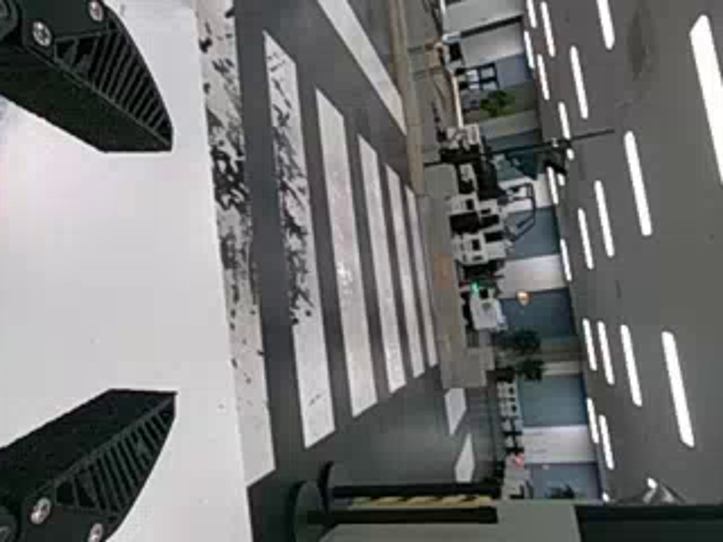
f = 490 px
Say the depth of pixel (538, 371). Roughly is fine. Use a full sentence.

From where the picture was taken, pixel (538, 371) is about 1299 centimetres away.

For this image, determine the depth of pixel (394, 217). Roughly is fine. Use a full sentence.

From the viewpoint of this photo, pixel (394, 217) is 509 centimetres away.

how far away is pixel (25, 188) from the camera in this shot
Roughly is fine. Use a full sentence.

Pixel (25, 188) lies at roughly 38 centimetres from the camera.

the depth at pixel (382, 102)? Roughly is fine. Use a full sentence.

Relative to the camera, pixel (382, 102) sits at a depth of 546 centimetres.

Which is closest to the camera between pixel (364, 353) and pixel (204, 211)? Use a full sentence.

Comparing pixel (364, 353) with pixel (204, 211), the nearer to the camera is pixel (204, 211).

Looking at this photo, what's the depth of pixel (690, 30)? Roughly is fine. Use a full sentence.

From the lens, pixel (690, 30) is about 386 centimetres away.

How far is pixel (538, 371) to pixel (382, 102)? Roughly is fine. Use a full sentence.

Measured point to point, pixel (538, 371) and pixel (382, 102) are 983 centimetres apart.

